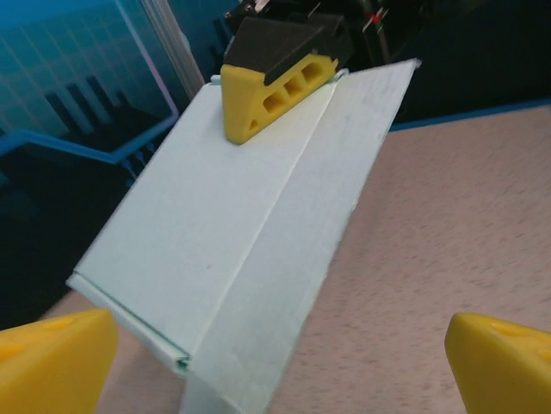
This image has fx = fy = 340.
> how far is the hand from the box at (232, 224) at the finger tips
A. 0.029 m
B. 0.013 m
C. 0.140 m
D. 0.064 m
D
